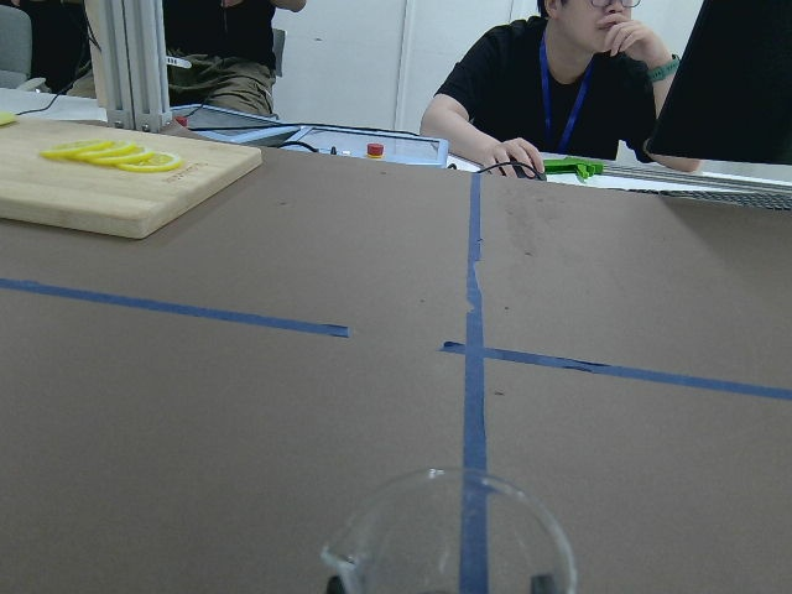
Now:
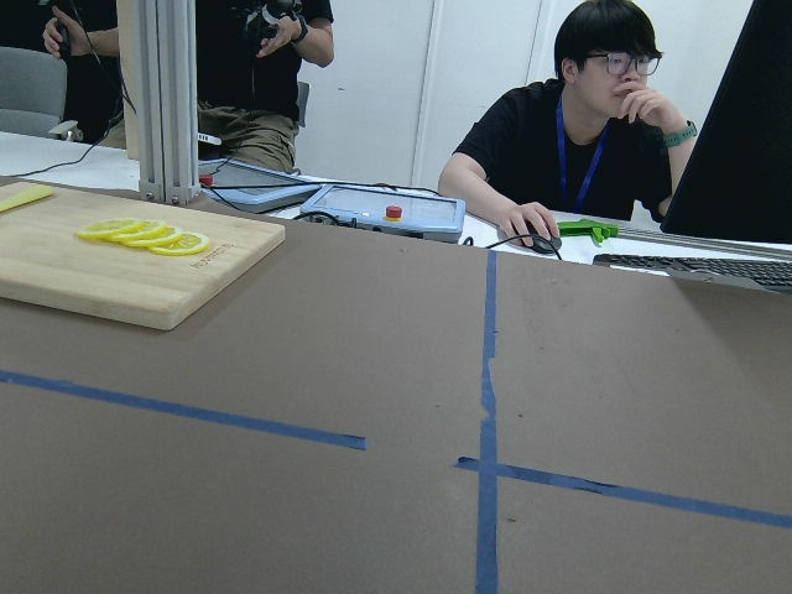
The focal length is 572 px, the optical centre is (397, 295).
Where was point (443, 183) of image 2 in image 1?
[425, 125]
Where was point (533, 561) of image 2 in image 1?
[522, 427]
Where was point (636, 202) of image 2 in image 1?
[621, 142]
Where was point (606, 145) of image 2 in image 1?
[591, 83]
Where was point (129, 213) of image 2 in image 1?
[96, 136]
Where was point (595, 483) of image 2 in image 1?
[584, 363]
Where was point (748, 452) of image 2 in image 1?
[737, 337]
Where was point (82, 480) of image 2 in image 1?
[50, 365]
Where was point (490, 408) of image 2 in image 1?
[476, 303]
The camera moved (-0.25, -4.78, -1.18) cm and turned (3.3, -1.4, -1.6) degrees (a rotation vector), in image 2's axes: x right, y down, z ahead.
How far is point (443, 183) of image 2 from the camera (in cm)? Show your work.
Same point in image 1: (425, 125)
Lens distortion: small
Corrected for the turn = (425, 125) rotated by (-3.3, 1.4, 1.6) degrees = (443, 161)
Parallax in y = 161 - 183 = -22 px
Pixels from centre = 161 - 295 = -134 px
Depth = (focal length × move down - pixels from centre × move ahead) / parallax = (572 × (-4.78) - (-134) × (-1.18)) / (-22) = (-2734.16 - 158.12) / (-22) = -2892.28 / (-22) = 131.5 cm
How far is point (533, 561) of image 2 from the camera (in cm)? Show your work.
Same point in image 1: (522, 427)
Lens distortion: small
Corrected for the turn = (522, 427) rotated by (-3.3, 1.4, 1.6) degrees = (534, 467)
Parallax in y = 467 - 561 = -94 px
Pixels from centre = 467 - 295 = 172 px
Depth = (focal length × move down - pixels from centre × move ahead) / parallax = (572 × (-4.78) - 172 × (-1.18)) / (-94) = (-2734.16 - (-202.96)) / (-94) = -2531.2 / (-94) = 26.9 cm
